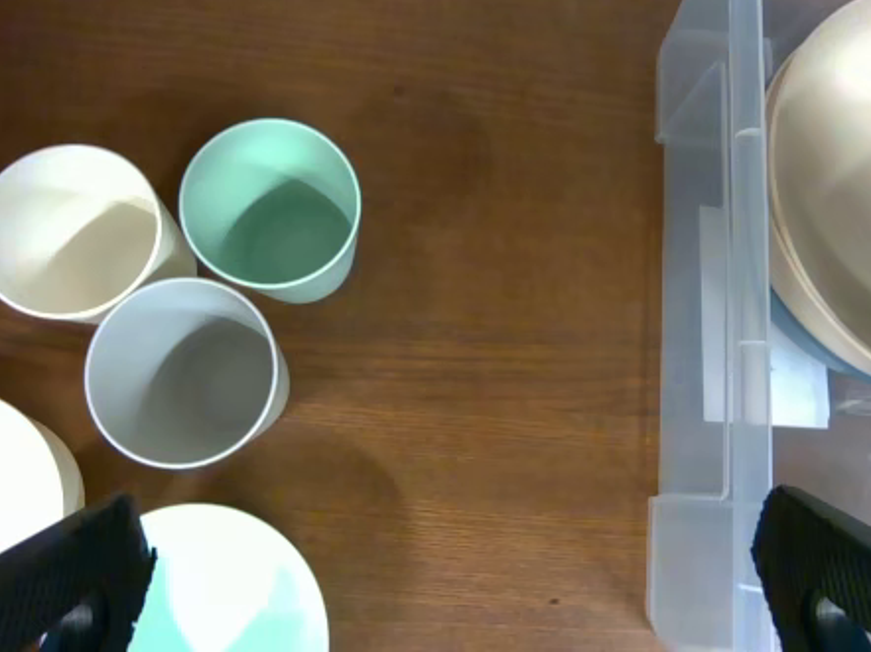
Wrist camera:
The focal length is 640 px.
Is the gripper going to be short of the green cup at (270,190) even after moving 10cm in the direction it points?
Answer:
yes
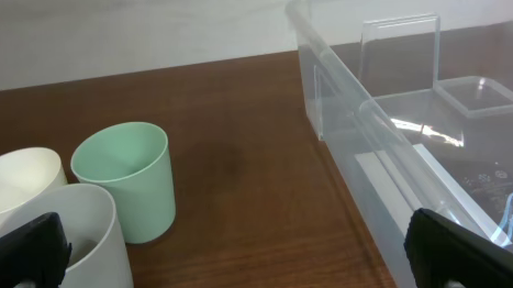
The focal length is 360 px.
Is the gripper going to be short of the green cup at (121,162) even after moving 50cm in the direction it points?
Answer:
no
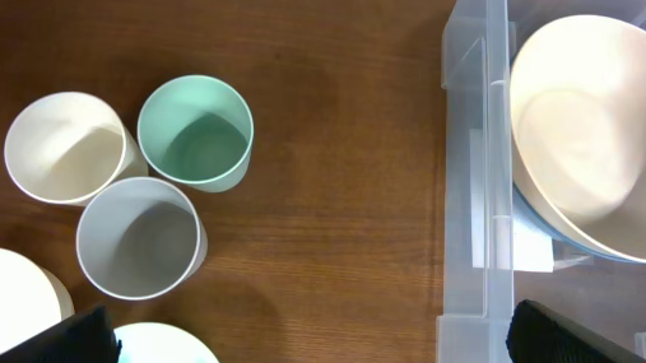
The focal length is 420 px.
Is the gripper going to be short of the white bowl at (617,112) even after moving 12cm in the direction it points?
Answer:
yes
